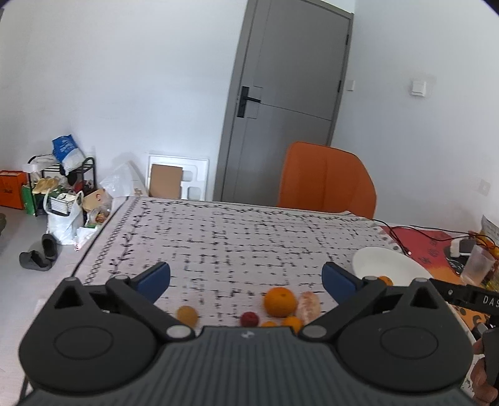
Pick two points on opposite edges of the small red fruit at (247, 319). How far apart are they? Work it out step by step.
Physical size ≈ 2.3 cm
Opposite edges: (239, 319), (259, 319)
Apparent size = 259 - 239 = 20 px
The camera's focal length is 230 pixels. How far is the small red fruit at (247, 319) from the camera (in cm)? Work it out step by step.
Distance = focal length · physical size / apparent size = 230 · 2.3 / 20 = 26.4 cm
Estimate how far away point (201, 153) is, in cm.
168.2
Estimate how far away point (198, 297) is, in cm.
28.4
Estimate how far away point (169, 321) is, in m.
0.063
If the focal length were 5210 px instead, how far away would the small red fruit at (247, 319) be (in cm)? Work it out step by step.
Distance = focal length · physical size / apparent size = 5210 · 2.3 / 20 = 599.1 cm
